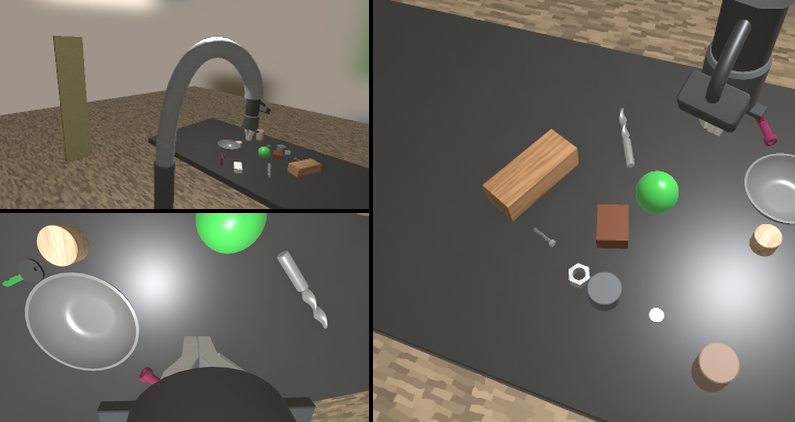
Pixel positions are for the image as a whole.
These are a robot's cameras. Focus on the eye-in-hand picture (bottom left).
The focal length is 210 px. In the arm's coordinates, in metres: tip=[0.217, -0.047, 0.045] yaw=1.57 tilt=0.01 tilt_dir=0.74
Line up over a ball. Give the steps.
Ball: at (230, 230)
Spot straight below the gripper: (190, 299)
Gap right in the image ≈ 0.026 m
Gap up in the image ≈ 0.074 m
Image right, in the arm's axes = (cos(yaw), sin(yaw)) = (cos(1.57), sin(1.57)) = (0.001, 1.000)
Image up, in the arm's axes = (-sin(yaw), cos(yaw)) = (-1.000, 0.001)
Move = gap right · image right + gap up · image up = 0.026 · (0.001, 1.000) + 0.074 · (-1.000, 0.001) = (-0.074, 0.026) m
New position = tip + move = (0.217, -0.047) + (-0.074, 0.026) = (0.143, -0.021) m
Distance to move = √((-0.074)² + 0.026²) = 0.078 m
Lined up before moving (within 0.02 m)? 0.078 ≥ 0.02, so no
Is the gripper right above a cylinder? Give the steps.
Cylinder: at (62, 244)
Spot straight below the gripper: (190, 299)
Gap right in the image ≈ -0.111 m
Gap up in the image ≈ 0.062 m
Image right, in the arm's axes = (cos(yaw), sin(yaw)) = (cos(1.57), sin(1.57)) = (0.001, 1.000)
Image up, in the arm's axes = (-sin(yaw), cos(yaw)) = (-1.000, 0.001)
Move = gap right · image right + gap up · image up = -0.111 · (0.001, 1.000) + 0.062 · (-1.000, 0.001) = (-0.062, -0.111) m
New position = tip + move = (0.217, -0.047) + (-0.062, -0.111) = (0.155, -0.158) m
Distance to move = √((-0.062)² + (-0.111)²) = 0.127 m
Lined up (within 0.02 m)? 0.127 ≥ 0.02, so no
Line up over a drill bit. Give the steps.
Drill bit: at (301, 286)
Spot straight below the gripper: (190, 299)
Gap right in the image ≈ 0.116 m
Gap up in the image ≈ 0.018 m
Image right, in the arm's axes = (cos(yaw), sin(yaw)) = (cos(1.57), sin(1.57)) = (0.001, 1.000)
Image up, in the arm's axes = (-sin(yaw), cos(yaw)) = (-1.000, 0.001)
Move = gap right · image right + gap up · image up = 0.116 · (0.001, 1.000) + 0.018 · (-1.000, 0.001) = (-0.018, 0.116) m
New position = tip + move = (0.217, -0.047) + (-0.018, 0.116) = (0.199, 0.069) m
Distance to move = √((-0.018)² + 0.116²) = 0.117 m
Lined up before moving (within 0.02 m)? 0.117 ≥ 0.02, so no
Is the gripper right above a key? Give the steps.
Key: at (27, 272)
Spot straight below the gripper: (190, 299)
Gap right in the image ≈ -0.166 m
Gap up in the image ≈ 0.033 m
Image right, in the arm's axes = (cos(yaw), sin(yaw)) = (cos(1.57), sin(1.57)) = (0.001, 1.000)
Image up, in the arm's axes = (-sin(yaw), cos(yaw)) = (-1.000, 0.001)
Move = gap right · image right + gap up · image up = -0.166 · (0.001, 1.000) + 0.033 · (-1.000, 0.001) = (-0.033, -0.166) m
New position = tip + move = (0.217, -0.047) + (-0.033, -0.166) = (0.184, -0.213) m
Distance to move = √((-0.033)² + (-0.166)²) = 0.169 m
Lined up (within 0.02 m)? 0.169 ≥ 0.02, so no
